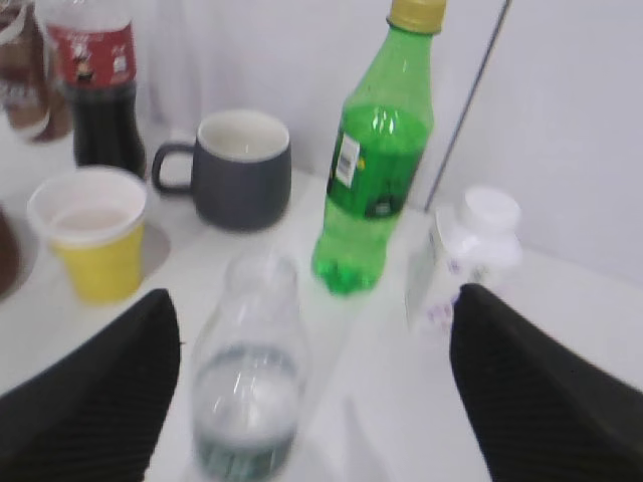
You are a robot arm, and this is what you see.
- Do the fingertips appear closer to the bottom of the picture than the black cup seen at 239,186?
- Yes.
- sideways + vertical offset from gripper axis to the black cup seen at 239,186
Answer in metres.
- Go 0.060 m to the left and 0.066 m down.
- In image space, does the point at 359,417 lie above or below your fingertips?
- The point at 359,417 appears below the fingertips in the picture.
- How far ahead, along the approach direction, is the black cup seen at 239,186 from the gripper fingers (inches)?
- About 11.1 in along the axis.
